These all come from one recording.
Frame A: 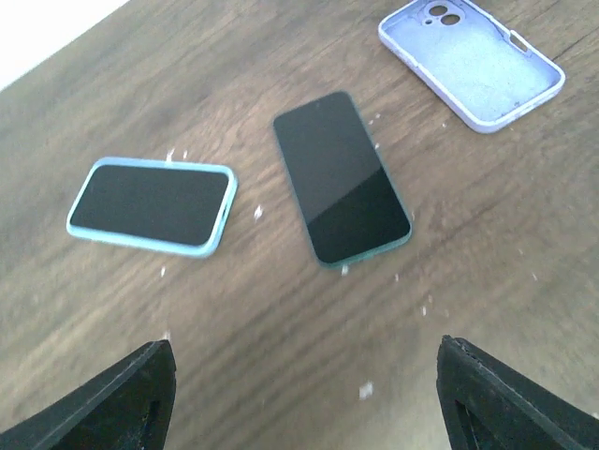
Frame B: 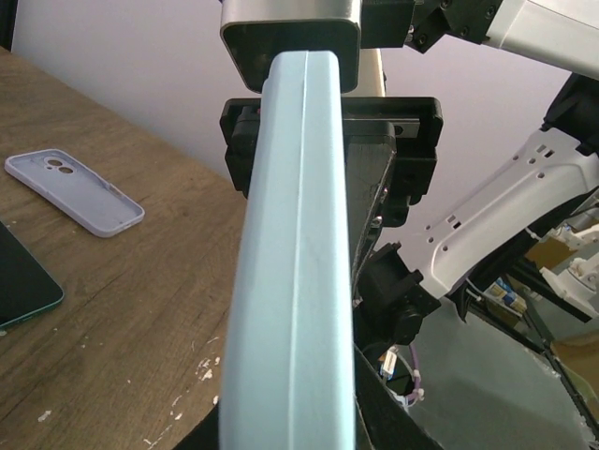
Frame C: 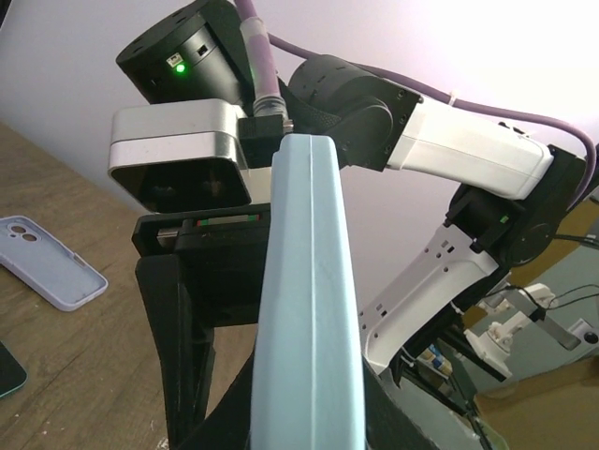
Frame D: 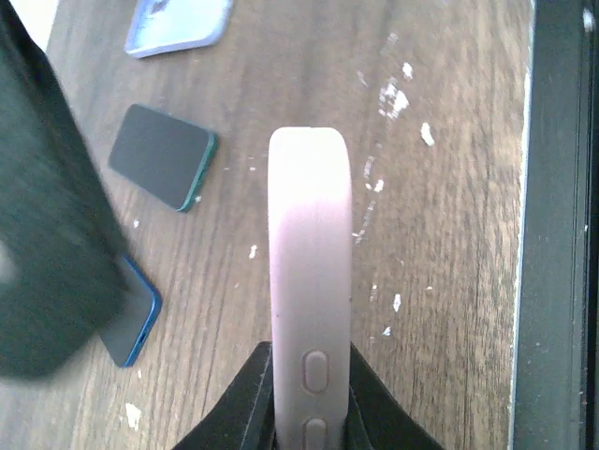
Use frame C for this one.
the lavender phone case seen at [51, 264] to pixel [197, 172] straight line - 435 millimetres.
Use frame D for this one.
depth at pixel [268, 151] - 261 millimetres.
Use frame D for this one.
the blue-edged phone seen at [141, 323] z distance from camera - 292 millimetres.
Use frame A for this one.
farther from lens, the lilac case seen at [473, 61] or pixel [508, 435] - The lilac case seen at [473, 61].
